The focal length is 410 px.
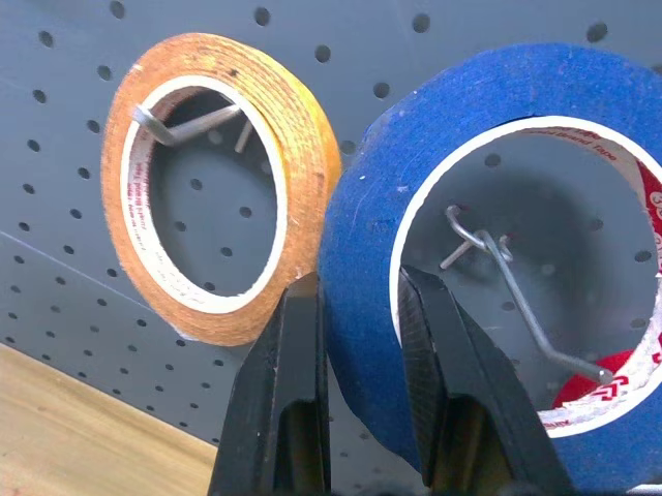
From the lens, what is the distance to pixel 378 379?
90mm

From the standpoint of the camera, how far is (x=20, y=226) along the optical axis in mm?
205

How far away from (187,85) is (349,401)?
0.371ft

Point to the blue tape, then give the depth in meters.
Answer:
(372, 310), 0.090 meters

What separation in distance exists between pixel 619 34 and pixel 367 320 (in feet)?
0.40

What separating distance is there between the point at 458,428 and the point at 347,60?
12.3 centimetres

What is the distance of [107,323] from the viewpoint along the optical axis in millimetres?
228

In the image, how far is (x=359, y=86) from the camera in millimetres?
145

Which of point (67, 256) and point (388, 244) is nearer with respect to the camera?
point (388, 244)

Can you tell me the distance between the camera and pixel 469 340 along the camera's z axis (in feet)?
0.23

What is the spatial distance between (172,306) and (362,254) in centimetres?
10.9

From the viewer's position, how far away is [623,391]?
101mm

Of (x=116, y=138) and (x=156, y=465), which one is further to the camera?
(x=156, y=465)

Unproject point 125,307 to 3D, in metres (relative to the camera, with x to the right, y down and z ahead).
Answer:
(-0.108, 0.032, 0.219)

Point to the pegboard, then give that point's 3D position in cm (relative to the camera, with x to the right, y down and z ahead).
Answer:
[62, 207], at (-12.7, -2.0, 19.4)

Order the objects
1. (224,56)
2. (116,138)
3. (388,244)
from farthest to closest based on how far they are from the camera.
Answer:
(116,138) → (224,56) → (388,244)

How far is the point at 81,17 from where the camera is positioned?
15.2 centimetres

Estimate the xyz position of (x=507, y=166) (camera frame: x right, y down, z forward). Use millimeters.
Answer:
(62, -28, 138)

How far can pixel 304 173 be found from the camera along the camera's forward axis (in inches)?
5.10
